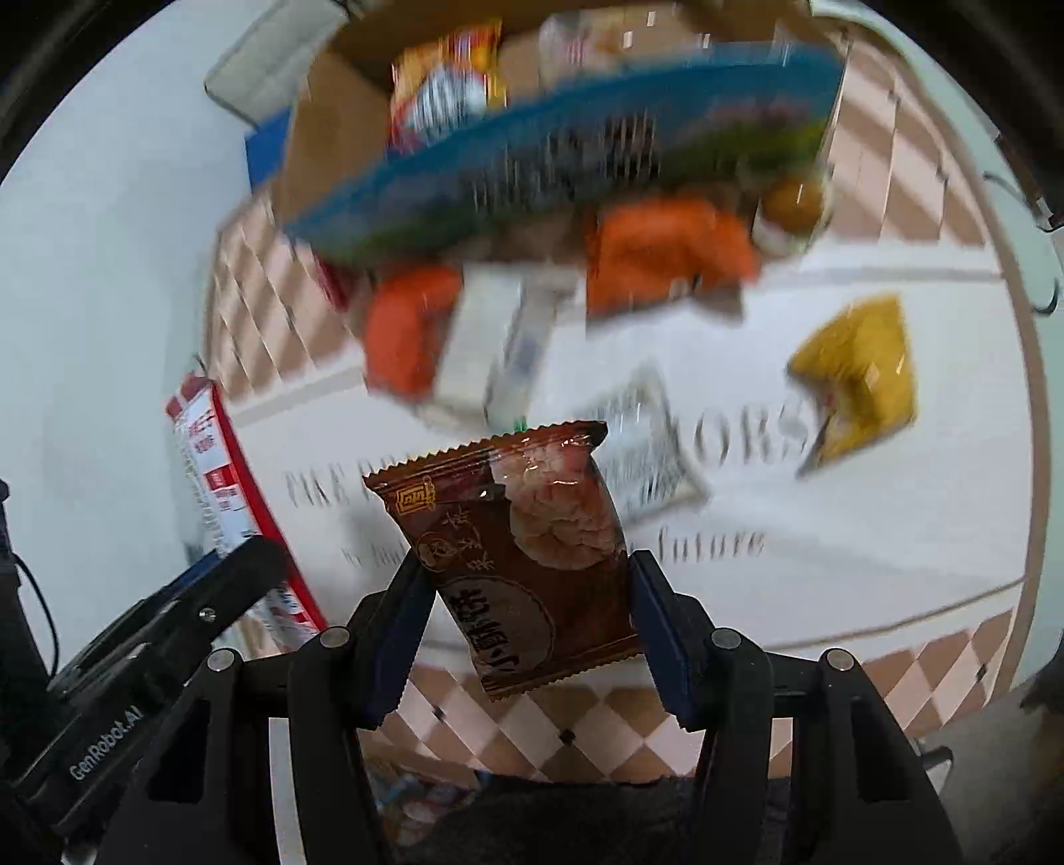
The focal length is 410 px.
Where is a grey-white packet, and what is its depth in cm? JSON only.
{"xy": [652, 440], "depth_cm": 22.5}
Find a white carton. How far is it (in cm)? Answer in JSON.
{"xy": [486, 346], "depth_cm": 26.2}
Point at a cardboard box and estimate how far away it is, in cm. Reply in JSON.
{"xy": [320, 134], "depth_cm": 23.0}
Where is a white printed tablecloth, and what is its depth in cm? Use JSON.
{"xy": [865, 533], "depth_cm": 17.5}
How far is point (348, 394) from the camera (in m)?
0.308
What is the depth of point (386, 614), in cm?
8.3
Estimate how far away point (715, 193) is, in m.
0.199
